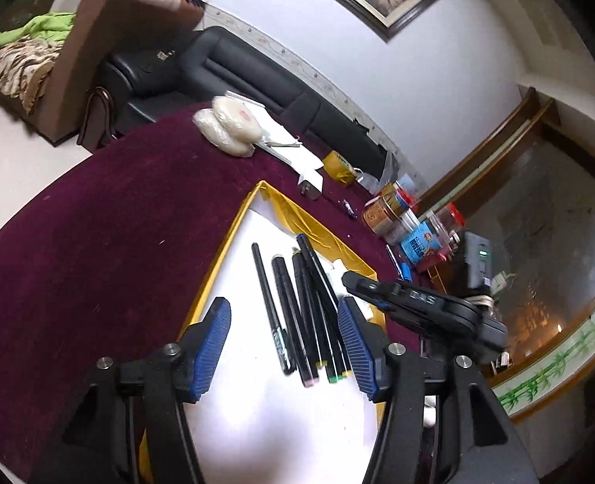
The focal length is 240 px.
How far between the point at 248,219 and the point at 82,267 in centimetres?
19.6

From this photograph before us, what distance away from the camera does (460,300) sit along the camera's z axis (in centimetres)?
14.8

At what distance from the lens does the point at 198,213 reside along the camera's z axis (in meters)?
0.236

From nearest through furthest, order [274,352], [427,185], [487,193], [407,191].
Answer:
[274,352]
[407,191]
[487,193]
[427,185]

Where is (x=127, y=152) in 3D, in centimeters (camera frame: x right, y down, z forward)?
(-18.3, -9.8, 20.1)

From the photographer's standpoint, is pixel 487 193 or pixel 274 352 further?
pixel 487 193

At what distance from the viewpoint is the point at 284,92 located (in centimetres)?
128.5

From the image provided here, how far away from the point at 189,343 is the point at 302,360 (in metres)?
0.153

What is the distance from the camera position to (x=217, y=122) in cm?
32.0

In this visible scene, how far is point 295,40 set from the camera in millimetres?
1233

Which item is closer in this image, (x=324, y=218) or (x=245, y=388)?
(x=245, y=388)

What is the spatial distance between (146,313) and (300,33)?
1.827 metres

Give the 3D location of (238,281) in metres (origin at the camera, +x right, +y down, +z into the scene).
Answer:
(-0.055, 0.038, 0.221)

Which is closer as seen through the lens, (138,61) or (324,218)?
(324,218)

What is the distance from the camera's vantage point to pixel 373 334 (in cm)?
9.0

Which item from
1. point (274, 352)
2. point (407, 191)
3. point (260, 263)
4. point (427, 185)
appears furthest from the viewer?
point (427, 185)

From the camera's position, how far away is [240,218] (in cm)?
21.8

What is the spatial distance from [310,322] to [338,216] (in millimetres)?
315

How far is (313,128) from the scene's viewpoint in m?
1.434

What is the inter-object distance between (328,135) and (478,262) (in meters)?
1.491

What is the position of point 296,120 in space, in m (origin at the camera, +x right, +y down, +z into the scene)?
(0.000, -0.755, 1.369)

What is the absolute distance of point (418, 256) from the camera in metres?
0.644

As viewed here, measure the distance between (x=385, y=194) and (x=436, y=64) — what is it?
1622 mm
